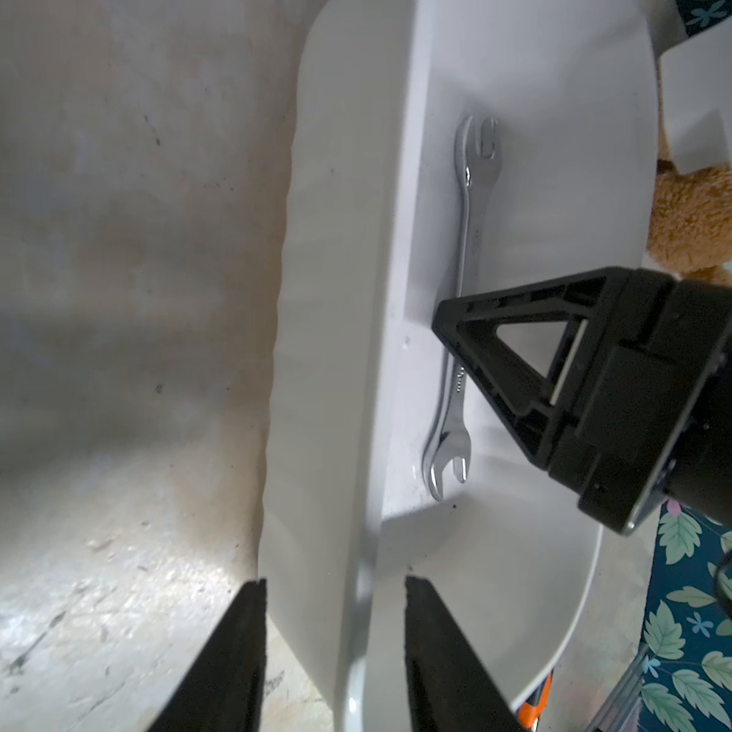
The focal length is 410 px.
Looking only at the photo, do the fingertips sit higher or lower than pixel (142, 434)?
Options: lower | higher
lower

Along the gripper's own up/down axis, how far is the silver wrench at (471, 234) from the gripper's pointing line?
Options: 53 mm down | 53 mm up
53 mm up

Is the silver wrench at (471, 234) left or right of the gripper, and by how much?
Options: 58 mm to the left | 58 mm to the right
58 mm to the right

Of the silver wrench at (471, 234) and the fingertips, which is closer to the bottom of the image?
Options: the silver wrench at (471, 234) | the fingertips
the fingertips

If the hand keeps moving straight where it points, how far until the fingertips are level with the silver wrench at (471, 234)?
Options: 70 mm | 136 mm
136 mm

